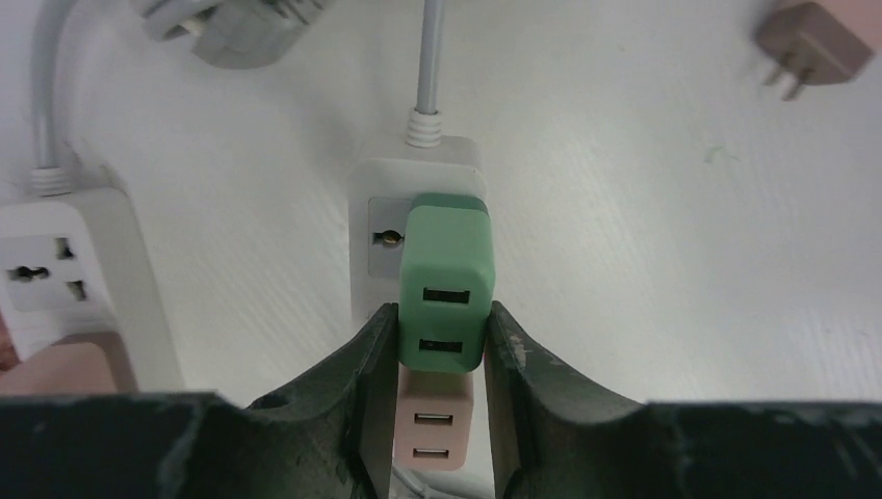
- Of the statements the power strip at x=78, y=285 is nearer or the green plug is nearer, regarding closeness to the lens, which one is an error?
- The power strip is nearer.
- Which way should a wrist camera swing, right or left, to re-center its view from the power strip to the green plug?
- Right.
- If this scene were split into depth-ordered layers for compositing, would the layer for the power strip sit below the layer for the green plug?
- Yes.
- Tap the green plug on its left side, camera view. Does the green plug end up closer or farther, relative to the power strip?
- Farther.
